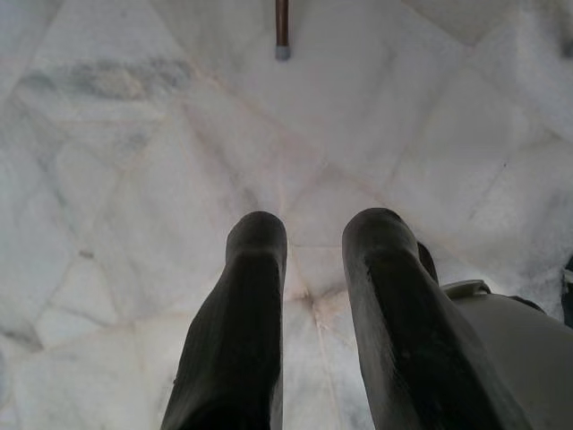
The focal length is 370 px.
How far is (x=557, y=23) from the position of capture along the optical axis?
525 millimetres

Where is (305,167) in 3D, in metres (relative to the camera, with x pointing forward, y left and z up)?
(0.584, -0.025, 0.075)

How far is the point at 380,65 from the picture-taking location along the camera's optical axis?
22.15 inches

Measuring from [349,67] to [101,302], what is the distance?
58.6 cm

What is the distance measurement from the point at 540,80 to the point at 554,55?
0.126 ft

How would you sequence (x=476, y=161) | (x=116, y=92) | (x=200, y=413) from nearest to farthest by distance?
(x=200, y=413), (x=476, y=161), (x=116, y=92)

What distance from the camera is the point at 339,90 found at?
0.572m

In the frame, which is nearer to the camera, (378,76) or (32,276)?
(378,76)

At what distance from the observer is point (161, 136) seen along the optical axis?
61.9 centimetres

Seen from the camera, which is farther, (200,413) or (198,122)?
(198,122)

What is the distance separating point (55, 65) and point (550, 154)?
2.708 feet

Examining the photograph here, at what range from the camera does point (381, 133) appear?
1.858 ft

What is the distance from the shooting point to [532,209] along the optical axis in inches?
21.30

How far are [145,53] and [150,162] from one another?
18.5 cm

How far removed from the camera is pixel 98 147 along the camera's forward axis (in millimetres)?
640

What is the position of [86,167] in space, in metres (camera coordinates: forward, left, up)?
(0.646, 0.361, 0.084)

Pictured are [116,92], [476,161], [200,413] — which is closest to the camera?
[200,413]

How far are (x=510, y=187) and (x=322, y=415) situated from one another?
1.524 ft

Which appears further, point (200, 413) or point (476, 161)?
point (476, 161)

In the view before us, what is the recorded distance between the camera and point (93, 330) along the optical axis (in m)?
0.660

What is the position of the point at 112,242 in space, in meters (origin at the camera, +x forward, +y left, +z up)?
(0.646, 0.315, -0.050)

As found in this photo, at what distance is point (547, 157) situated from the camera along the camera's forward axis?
0.535 meters

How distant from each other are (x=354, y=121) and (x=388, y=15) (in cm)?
16.8
